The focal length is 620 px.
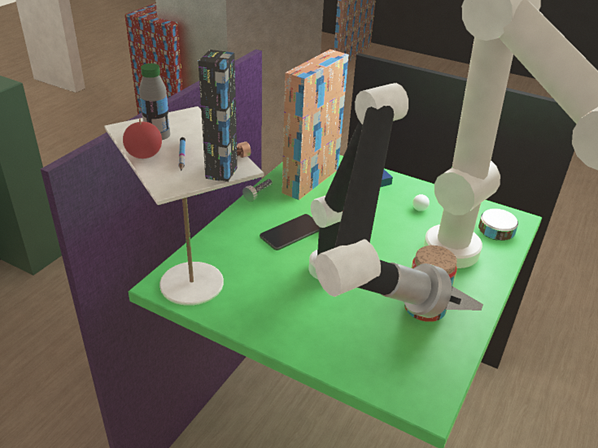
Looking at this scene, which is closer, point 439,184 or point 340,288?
point 340,288

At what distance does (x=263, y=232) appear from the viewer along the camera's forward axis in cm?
139.1

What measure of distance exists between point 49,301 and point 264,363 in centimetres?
163.0

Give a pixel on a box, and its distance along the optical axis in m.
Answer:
(312, 122), 1.427 m

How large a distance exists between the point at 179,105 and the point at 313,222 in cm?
41.2

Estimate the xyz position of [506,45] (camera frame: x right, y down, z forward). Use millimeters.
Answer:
(350, -301, 1045)

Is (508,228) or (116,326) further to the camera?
(116,326)

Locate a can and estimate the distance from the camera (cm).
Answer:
(498, 224), 140.3 cm

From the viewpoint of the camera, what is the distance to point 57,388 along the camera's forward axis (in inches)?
83.26

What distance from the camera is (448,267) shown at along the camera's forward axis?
3.682ft

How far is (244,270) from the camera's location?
1295mm

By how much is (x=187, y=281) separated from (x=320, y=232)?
287 mm

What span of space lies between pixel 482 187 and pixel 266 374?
4.100ft

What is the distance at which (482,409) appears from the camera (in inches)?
83.27

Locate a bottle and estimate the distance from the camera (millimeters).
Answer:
(154, 99), 1037 millimeters

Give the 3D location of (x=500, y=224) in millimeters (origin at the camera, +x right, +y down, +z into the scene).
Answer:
(459, 2, 1404)

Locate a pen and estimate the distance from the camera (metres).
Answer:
(181, 153), 1.032 metres

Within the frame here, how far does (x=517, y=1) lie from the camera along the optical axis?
3.322 ft

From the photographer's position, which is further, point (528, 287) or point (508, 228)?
point (528, 287)

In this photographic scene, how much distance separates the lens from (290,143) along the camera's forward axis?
1440mm

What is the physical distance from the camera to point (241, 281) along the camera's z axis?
1.266 m
